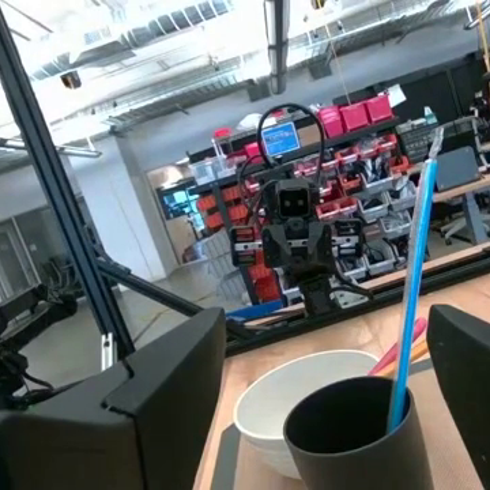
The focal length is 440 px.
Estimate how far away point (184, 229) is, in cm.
546.2
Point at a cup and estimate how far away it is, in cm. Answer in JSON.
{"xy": [351, 456], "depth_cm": 21.8}
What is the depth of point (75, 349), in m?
4.444
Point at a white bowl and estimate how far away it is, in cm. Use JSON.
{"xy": [309, 373], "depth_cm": 47.8}
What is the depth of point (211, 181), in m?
2.797
